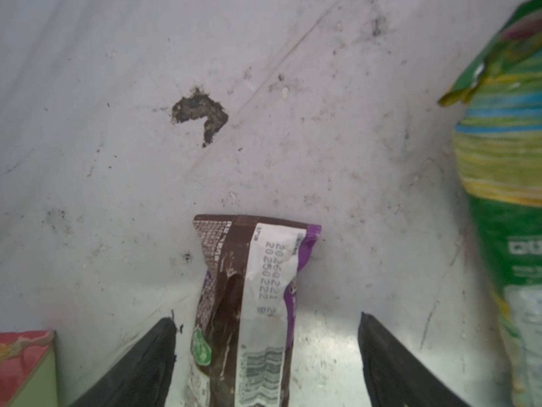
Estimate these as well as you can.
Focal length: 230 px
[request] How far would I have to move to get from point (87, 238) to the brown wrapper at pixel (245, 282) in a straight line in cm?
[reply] 11.8
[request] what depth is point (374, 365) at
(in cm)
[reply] 8.5
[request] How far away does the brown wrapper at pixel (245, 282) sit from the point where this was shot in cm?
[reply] 9.5
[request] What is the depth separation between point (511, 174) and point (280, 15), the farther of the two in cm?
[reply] 3.5
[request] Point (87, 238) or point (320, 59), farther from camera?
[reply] point (87, 238)
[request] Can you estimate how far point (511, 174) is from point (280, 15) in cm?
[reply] 10.5
